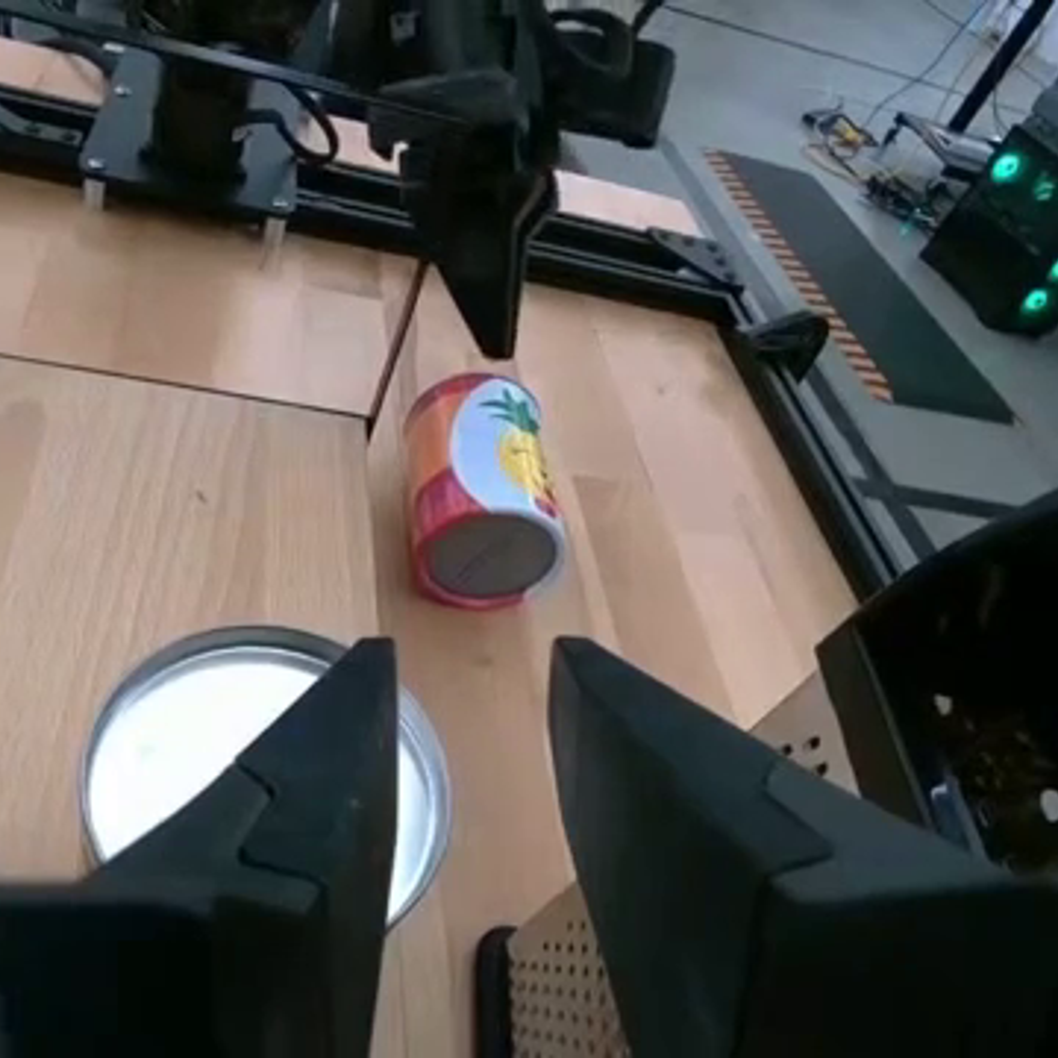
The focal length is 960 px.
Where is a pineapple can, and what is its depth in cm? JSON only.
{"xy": [480, 501], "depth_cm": 37.4}
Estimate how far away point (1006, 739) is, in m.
0.186
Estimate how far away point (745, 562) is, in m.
0.487
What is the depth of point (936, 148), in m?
3.633
